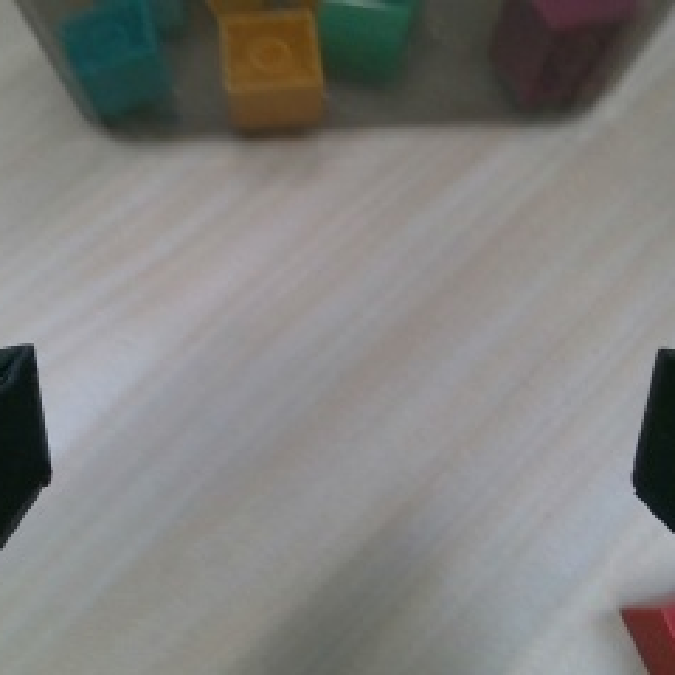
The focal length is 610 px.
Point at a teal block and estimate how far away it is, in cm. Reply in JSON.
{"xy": [378, 43], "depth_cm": 18.2}
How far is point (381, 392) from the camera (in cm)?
18.1
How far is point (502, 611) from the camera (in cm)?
15.5
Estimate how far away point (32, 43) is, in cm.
24.8
